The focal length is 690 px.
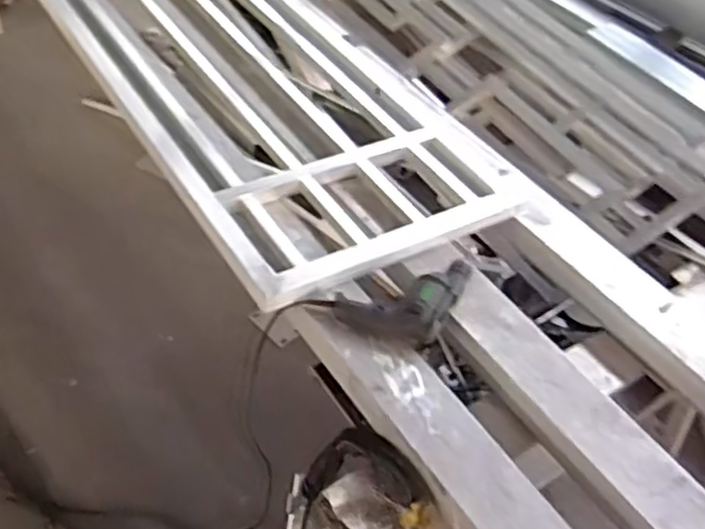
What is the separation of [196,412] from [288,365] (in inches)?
10.08

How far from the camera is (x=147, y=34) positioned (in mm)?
1687

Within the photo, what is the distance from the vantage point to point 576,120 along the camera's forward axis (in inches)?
68.77

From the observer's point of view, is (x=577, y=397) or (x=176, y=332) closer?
(x=577, y=397)

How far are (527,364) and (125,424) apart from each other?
38.73 inches

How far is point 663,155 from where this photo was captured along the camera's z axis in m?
1.707

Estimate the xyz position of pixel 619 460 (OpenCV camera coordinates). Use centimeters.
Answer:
(40.1, 30.3, 113.7)

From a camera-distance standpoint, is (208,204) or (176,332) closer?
(208,204)

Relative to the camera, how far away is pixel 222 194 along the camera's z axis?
132.1 cm

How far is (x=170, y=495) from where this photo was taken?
64.53 inches

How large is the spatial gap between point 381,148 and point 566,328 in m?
0.537

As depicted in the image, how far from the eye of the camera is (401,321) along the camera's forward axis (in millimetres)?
1193

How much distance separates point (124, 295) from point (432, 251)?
39.75 inches

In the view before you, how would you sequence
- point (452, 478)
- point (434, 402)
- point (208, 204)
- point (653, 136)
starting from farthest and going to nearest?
point (653, 136)
point (208, 204)
point (434, 402)
point (452, 478)

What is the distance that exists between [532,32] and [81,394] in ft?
4.875

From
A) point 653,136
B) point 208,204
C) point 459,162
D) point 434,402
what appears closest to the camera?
point 434,402

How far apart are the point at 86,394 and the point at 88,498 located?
25.7 cm

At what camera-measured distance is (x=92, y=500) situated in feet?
5.248

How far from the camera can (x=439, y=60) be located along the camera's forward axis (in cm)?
195.4

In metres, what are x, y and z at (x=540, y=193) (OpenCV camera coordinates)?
(0.370, -0.141, 1.503)

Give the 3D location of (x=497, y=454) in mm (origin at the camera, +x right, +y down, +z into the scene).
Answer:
(208, 283, 1066)

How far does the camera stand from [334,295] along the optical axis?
1229 millimetres

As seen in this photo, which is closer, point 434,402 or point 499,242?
point 434,402
